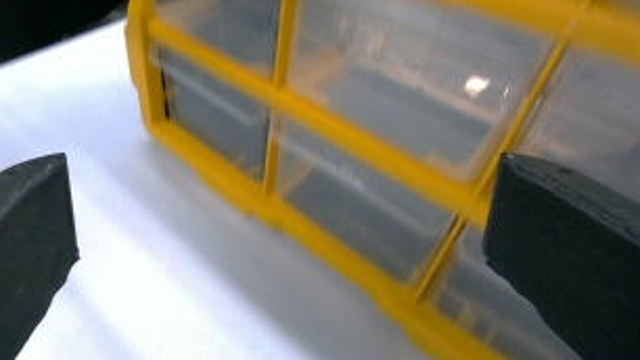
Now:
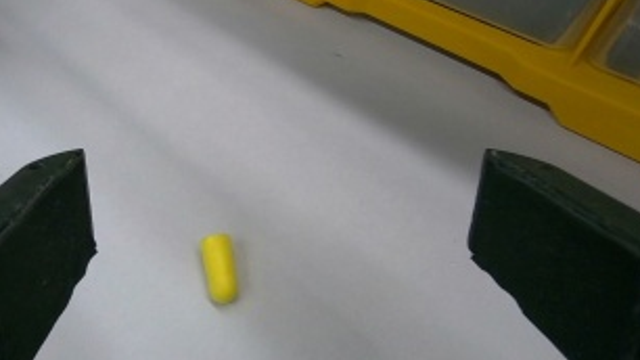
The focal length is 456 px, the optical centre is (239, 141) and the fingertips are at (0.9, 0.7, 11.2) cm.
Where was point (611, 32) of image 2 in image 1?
[437, 285]
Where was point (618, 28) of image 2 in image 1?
[441, 284]
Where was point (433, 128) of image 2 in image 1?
[326, 339]
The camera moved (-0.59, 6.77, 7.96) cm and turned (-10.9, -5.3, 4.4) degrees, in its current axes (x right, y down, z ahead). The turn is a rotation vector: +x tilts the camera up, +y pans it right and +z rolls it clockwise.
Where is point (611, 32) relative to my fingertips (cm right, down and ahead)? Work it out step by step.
Match in image 1: (437, 285)
Lens distortion: small
With the camera's turn undone = (437, 285) rotated by (10.9, 5.3, -4.4) degrees = (488, 181)
Shift in y = 181 − 32 = 149 px
Pixels from centre = 181 − 141 = 40 px
Depth = (focal length × move down − pixels from centre × move ahead) ÷ shift = (456 × 6.77 − 40 × 7.96) ÷ 149 = (3087.12 − 318.4) ÷ 149 = 2768.72 ÷ 149 = 18.6 cm
Right of the camera = (x − centre x) × depth ÷ focal length = (611 − 239) × 18.6 ÷ 456 = 15.2 cm
Down from the camera = (y − centre y) × depth ÷ focal length = (32 − 141) × 18.6 ÷ 456 = -4.4 cm
From the fingertips = (right, down, depth) − fingertips = (15.2, -4.4, 18.6) − (0.9, 0.7, 11.2) = (14.3, -5.1, 7.4) cm
Between the fingers? no
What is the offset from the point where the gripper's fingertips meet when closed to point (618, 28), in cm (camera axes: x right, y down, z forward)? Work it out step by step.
Match in image 1: (441, 284)
Lens distortion: small
With the camera's turn undone = (441, 284) rotated by (10.9, 5.3, -4.4) degrees = (492, 180)
Shift in y = 180 − 28 = 152 px
Pixels from centre = 180 − 141 = 39 px
Depth = (focal length × move down − pixels from centre × move ahead) ÷ shift = (456 × 6.77 − 39 × 7.96) ÷ 152 = (3087.12 − 310.44) ÷ 152 = 2776.68 ÷ 152 = 18.3 cm
Right of the camera = (x − centre x) × depth ÷ focal length = (618 − 239) × 18.3 ÷ 456 = 15.2 cm
Down from the camera = (y − centre y) × depth ÷ focal length = (28 − 141) × 18.3 ÷ 456 = -4.5 cm
From the fingertips = (right, down, depth) − fingertips = (15.2, -4.5, 18.3) − (0.9, 0.7, 11.2) = (14.3, -5.2, 7.1) cm
Between the fingers? no
